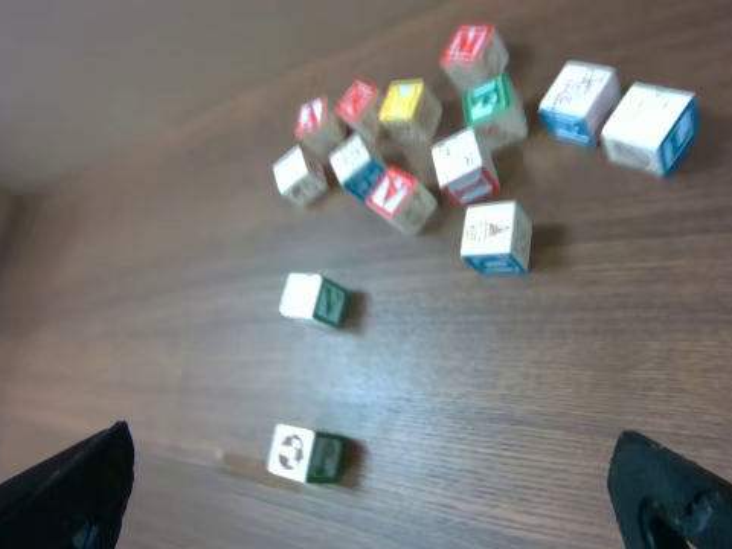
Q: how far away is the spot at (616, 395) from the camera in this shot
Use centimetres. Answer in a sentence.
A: The camera is separated from the spot at (616, 395) by 23.4 cm.
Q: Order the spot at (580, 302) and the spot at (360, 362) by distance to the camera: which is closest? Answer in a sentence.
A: Measured from the camera, the closer of the spot at (580, 302) and the spot at (360, 362) is the spot at (580, 302).
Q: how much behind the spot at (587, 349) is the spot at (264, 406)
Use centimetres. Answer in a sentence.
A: The depth of the spot at (264, 406) exceeds that of the spot at (587, 349) by 11.5 cm.
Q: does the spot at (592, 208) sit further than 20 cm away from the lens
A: Yep.
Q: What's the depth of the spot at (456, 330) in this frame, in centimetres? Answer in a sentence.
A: From where the picture was taken, the spot at (456, 330) is about 29.5 cm away.
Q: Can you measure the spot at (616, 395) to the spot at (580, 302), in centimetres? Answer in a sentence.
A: The distance of the spot at (616, 395) from the spot at (580, 302) is about 5.1 cm.
